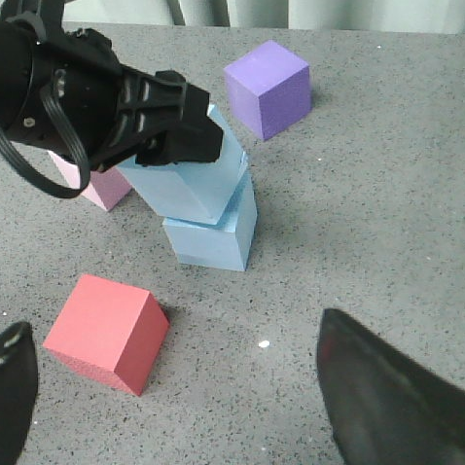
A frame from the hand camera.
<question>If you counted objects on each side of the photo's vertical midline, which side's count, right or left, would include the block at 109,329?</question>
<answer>Left</answer>
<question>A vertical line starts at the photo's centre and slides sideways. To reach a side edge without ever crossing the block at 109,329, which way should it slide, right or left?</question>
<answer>Right</answer>
